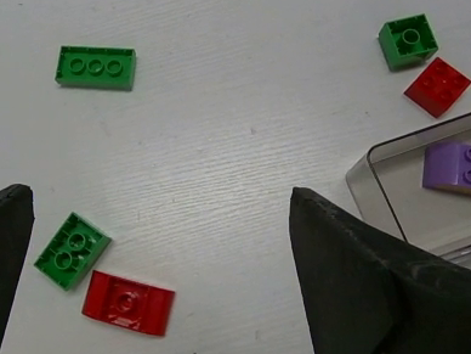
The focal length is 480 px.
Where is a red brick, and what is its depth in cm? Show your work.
Location: (128, 301)
Edges: (88, 294), (169, 315)
Apparent size = √((169 - 88)² + (315 - 294)²) = 84 px
Actual size ≈ 5.9 cm
Depth = focal length × actual size / apparent size = 480 × 5.9 / 84 = 33.7 cm
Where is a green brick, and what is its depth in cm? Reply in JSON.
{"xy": [74, 251], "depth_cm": 35.2}
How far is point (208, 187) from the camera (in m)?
0.370
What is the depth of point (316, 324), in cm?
12.0
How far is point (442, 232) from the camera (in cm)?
34.4
